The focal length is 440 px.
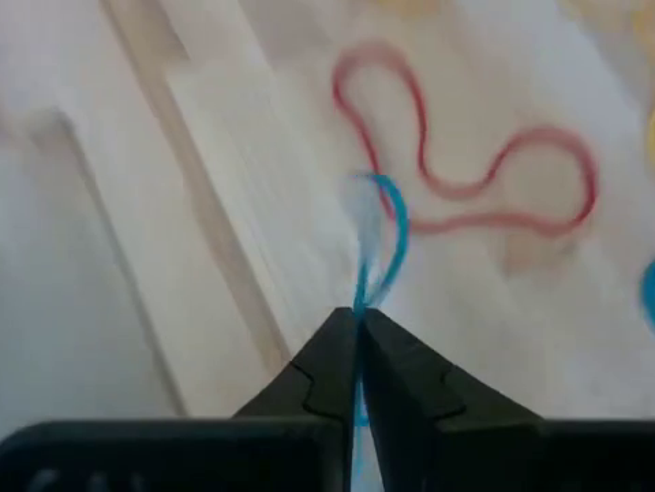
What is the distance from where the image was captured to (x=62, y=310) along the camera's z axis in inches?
6.57

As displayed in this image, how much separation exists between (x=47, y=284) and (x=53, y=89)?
0.09 metres

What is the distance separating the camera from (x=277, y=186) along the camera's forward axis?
180 mm

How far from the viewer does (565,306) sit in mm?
173

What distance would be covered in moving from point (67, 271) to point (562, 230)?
0.649 ft

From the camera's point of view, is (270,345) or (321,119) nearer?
(270,345)

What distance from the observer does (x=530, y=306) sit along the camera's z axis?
172 millimetres

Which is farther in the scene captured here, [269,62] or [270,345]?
[269,62]

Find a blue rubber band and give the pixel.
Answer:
(381,246)

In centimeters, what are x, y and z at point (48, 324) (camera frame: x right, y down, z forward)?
(-10.7, 3.0, 16.5)

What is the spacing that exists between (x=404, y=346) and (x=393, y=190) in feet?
0.35

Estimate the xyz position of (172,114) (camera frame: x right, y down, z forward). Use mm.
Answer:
(-66, -56, 186)

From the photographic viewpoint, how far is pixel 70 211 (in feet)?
0.57

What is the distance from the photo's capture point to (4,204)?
17.5 cm

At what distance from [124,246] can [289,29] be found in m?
0.12

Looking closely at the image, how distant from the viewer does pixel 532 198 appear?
0.18m

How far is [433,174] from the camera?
18.3cm
